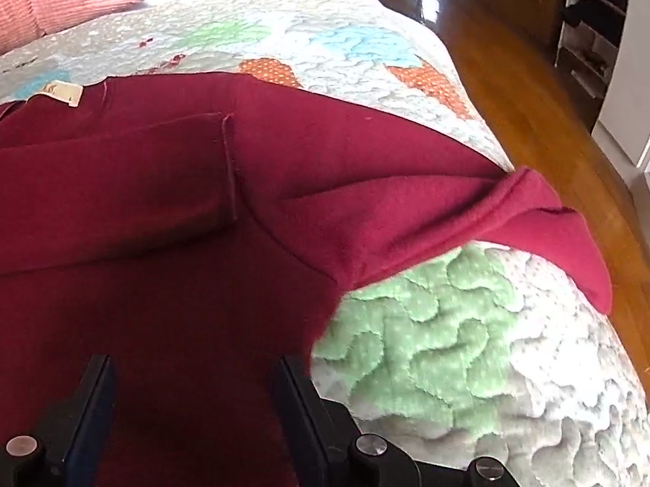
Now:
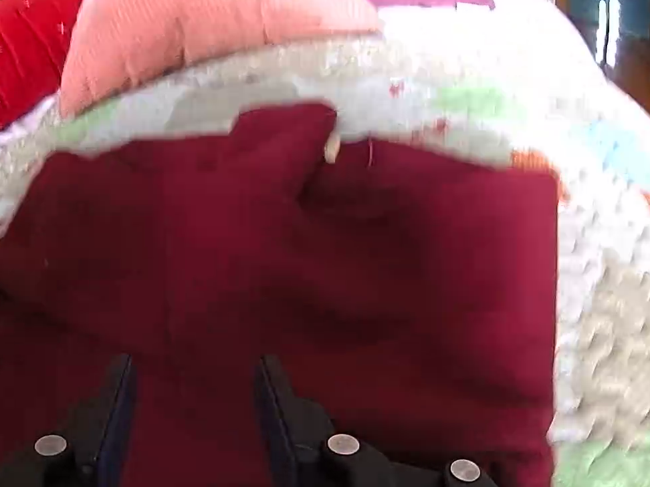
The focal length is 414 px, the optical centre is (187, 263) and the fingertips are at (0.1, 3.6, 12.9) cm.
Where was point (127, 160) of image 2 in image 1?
out of view
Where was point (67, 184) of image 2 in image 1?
out of view
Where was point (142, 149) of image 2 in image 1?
out of view
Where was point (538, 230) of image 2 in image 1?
[257, 105]
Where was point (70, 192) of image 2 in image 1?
out of view
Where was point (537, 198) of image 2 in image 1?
[251, 86]
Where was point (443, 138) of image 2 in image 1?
[177, 66]
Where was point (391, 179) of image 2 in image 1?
[121, 103]
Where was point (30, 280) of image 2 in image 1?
out of view
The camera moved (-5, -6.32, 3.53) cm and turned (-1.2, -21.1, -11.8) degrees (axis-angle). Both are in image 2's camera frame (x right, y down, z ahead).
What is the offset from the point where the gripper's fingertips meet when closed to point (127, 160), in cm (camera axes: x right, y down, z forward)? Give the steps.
In image 1: out of view, so can't triangulate
Depth ~ 34.2 cm
Right of the camera ~ -5.1 cm
Down from the camera ~ -8.7 cm
Offset = (right, down, depth) - fingertips = (-5.1, -8.7, 34.2) - (0.1, 3.6, 12.9) = (-5.2, -12.3, 21.3) cm
Would closing now pinch that exact spot? no
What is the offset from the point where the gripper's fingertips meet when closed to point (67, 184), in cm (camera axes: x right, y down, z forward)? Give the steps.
In image 1: out of view, so can't triangulate
Depth ~ 31.5 cm
Right of the camera ~ -9.5 cm
Down from the camera ~ -6.3 cm
Offset = (right, down, depth) - fingertips = (-9.5, -6.3, 31.5) - (0.1, 3.6, 12.9) = (-9.6, -9.9, 18.6) cm
Would closing now pinch that exact spot? no
